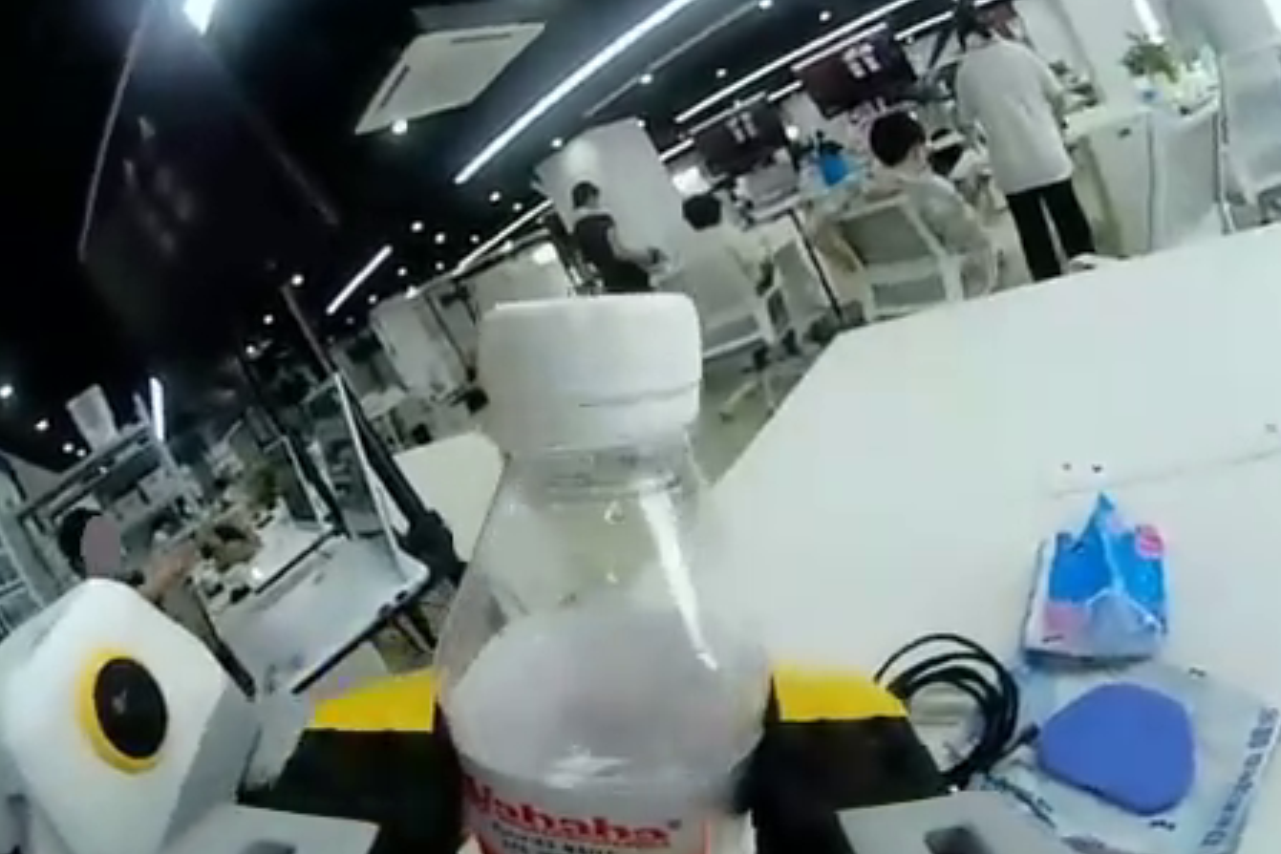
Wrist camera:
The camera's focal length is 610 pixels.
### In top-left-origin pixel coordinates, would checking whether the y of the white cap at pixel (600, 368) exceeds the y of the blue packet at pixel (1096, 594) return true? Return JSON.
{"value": "no"}

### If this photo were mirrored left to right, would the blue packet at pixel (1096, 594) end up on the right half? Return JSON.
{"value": "no"}

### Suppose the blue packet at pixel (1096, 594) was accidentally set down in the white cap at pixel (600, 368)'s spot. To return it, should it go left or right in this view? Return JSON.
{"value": "right"}

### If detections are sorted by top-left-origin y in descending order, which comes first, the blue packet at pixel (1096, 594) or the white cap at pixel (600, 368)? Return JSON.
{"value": "the blue packet"}

